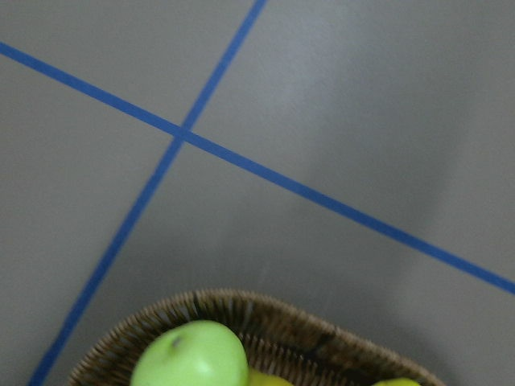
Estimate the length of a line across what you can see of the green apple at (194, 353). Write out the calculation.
Physical size ≈ 7.1 cm
Edge pixels: (143, 353), (245, 353)
Size in the image = 245 − 143 = 102 px
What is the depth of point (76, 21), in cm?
33.9
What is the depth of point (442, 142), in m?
0.338
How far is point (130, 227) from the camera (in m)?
0.310
